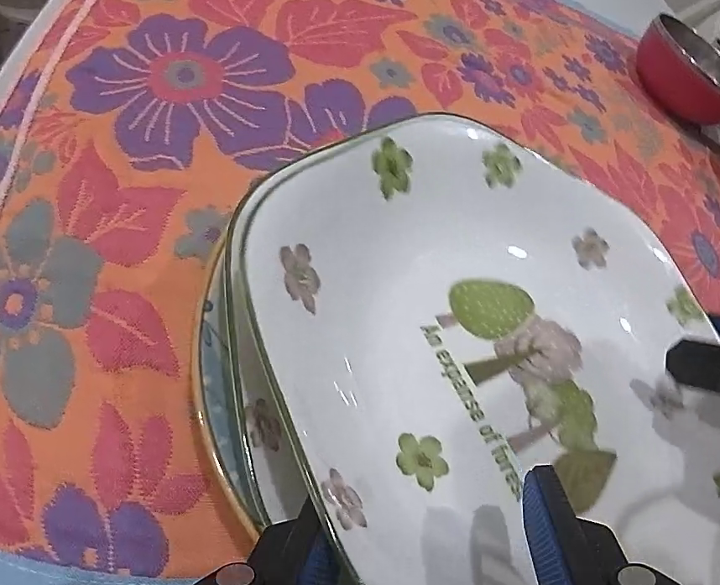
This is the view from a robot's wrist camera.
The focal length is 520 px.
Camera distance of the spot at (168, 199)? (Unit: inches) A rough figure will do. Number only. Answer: 8
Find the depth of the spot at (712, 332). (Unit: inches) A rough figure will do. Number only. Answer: 7
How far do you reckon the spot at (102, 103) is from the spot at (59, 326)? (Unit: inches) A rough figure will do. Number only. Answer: 4
